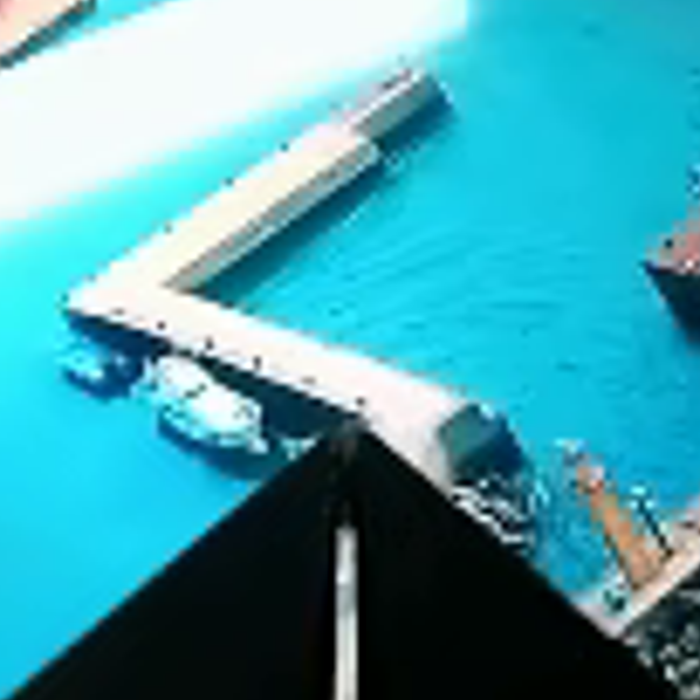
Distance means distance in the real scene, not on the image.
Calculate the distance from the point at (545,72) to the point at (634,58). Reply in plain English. It's about 3.8 cm.
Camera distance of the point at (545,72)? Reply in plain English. 64.1 cm, roughly.
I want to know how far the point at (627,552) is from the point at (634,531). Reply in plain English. They're about 0.8 cm apart.
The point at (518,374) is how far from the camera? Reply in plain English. The point at (518,374) sits about 60.7 cm away.
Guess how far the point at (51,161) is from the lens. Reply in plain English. 59.8 cm.
